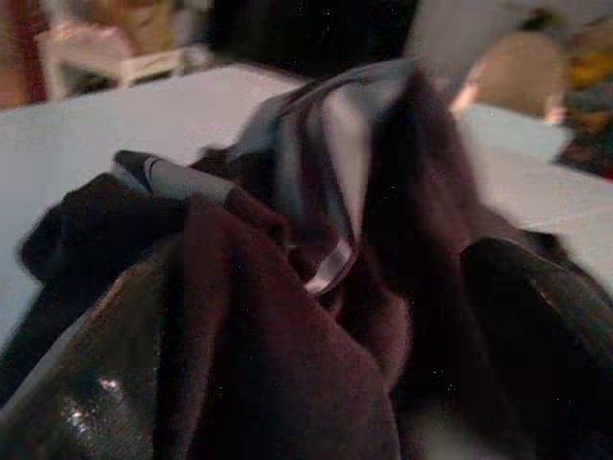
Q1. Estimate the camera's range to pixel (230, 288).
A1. About 8.2 cm from the camera.

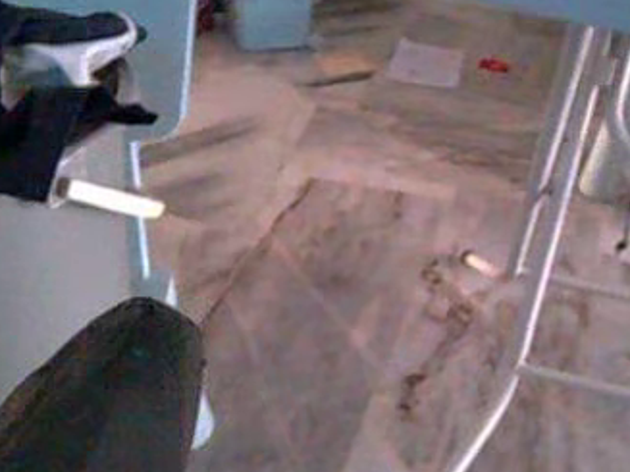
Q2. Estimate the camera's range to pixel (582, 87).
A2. About 85.3 cm from the camera.

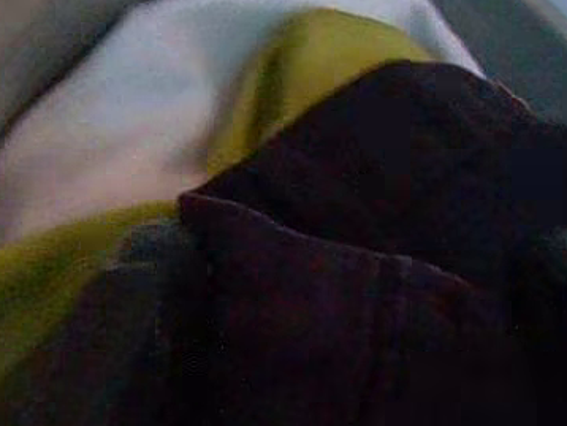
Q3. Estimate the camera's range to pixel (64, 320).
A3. About 7.3 cm from the camera.

